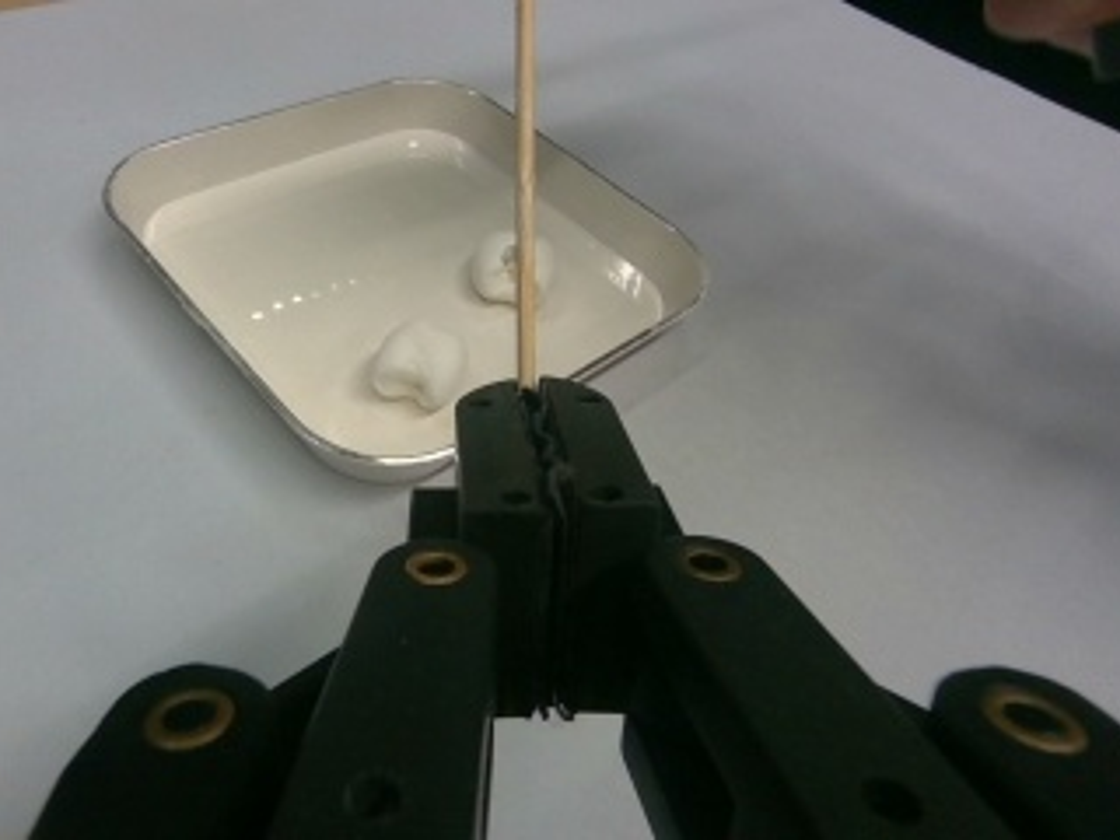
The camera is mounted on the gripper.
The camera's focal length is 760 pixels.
Query: To push the white tray seen at <309, 215> off the farther of the photo's left and right edges, which side of it do I poke, right or left?
a) left b) right
Result: a
Query: In a horizontally flipped, selfie-style version of this photo, is the white tray seen at <309, 215> on the left or right?
a) left b) right
Result: b
